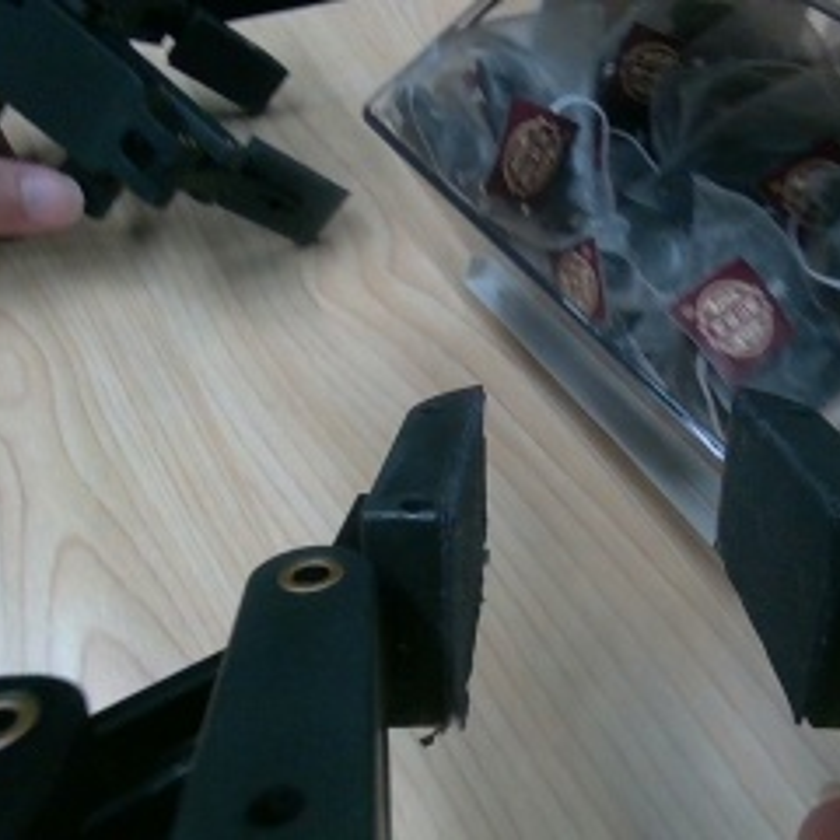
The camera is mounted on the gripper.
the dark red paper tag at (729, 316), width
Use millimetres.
16 mm

